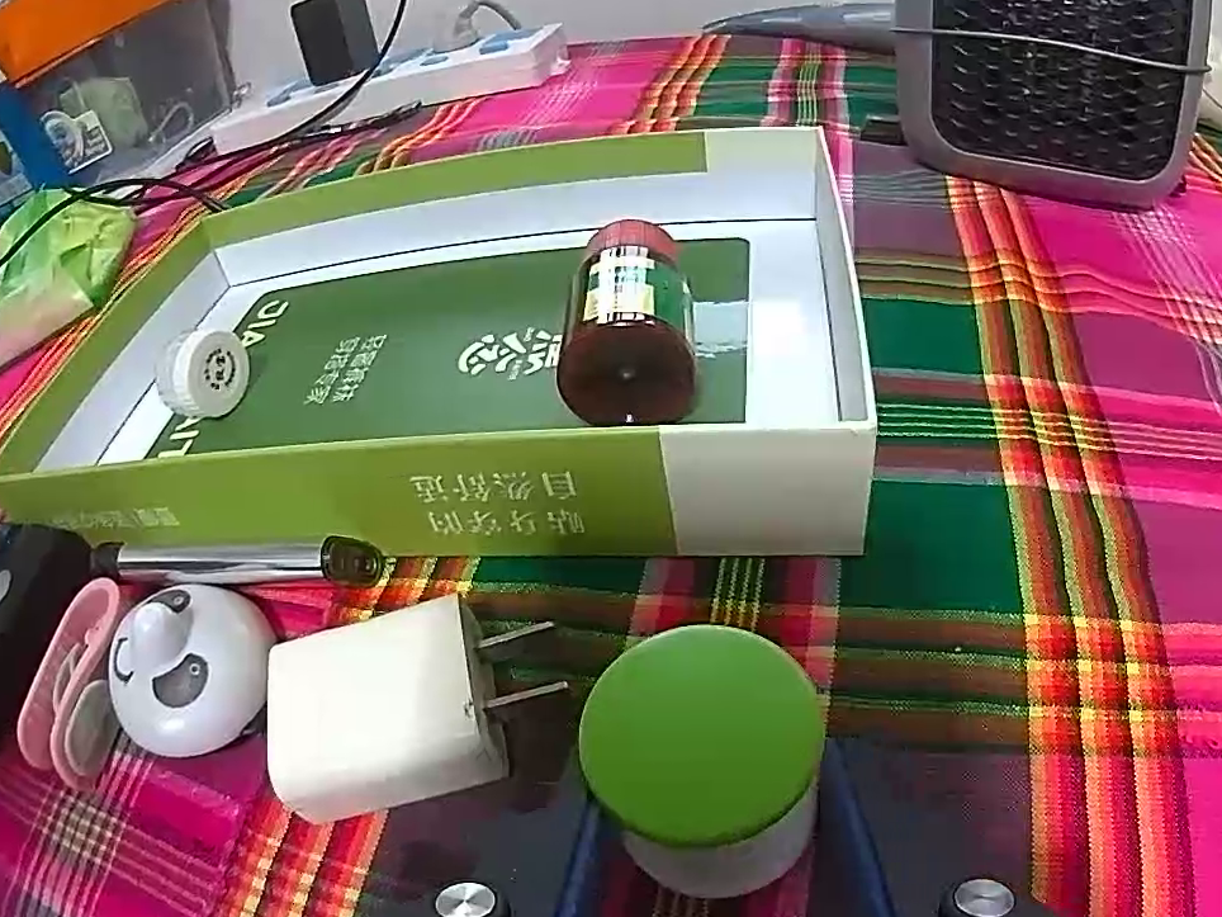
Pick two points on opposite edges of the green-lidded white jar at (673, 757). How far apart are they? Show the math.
Physical size ≈ 3.2 cm
Opposite edges: (577, 745), (817, 776)
Apparent size = sqrt((817 - 577)^2 + (776 - 745)^2) = 242 px
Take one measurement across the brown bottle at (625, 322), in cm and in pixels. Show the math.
Physical size ≈ 2.7 cm
Opposite edges: (568, 324), (691, 321)
Apparent size = sqrt((691 - 568)^2 + (324 - 321)^2) = 123 px
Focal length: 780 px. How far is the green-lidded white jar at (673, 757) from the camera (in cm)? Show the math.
Distance from the camera = focal length * physical size / apparent size = 780 * 3.2 / 242 = 10.3 cm
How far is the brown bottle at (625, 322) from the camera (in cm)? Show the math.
Distance from the camera = focal length * physical size / apparent size = 780 * 2.7 / 123 = 17.1 cm
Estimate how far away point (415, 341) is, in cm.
21.5
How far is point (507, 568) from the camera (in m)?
0.159
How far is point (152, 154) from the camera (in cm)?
48.3
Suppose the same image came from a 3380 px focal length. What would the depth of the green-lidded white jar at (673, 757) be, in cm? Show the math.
Distance from the camera = focal length * physical size / apparent size = 3380 * 3.2 / 242 = 44.7 cm
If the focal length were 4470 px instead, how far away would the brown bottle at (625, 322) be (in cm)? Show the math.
Distance from the camera = focal length * physical size / apparent size = 4470 * 2.7 / 123 = 98.1 cm
